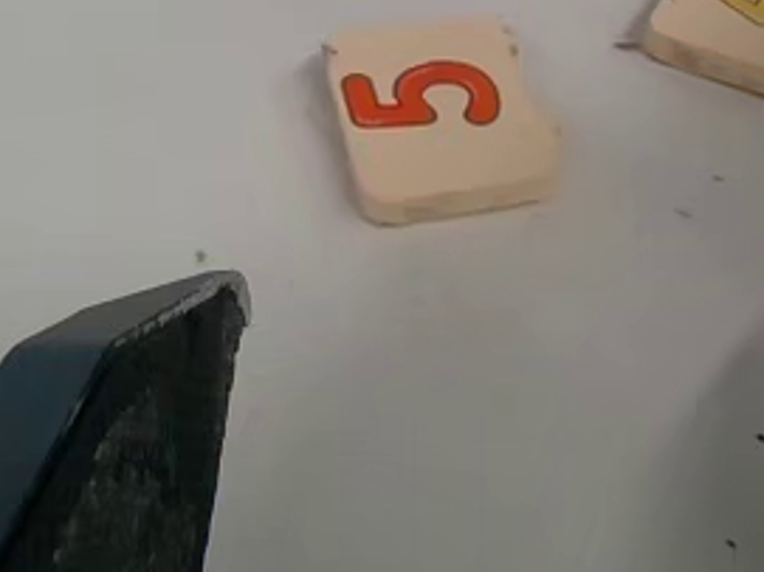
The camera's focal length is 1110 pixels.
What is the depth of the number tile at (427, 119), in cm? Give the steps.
True span ≈ 2.8 cm
Edge pixels: (345, 133), (534, 101)
Span in the image = √((534 − 345)² + (133 − 101)²) = 192 px
Depth = focal length × true span / span in the image = 1110 × 2.8 / 192 = 16.2 cm
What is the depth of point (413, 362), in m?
0.126
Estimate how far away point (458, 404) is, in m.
0.123
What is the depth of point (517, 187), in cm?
14.7
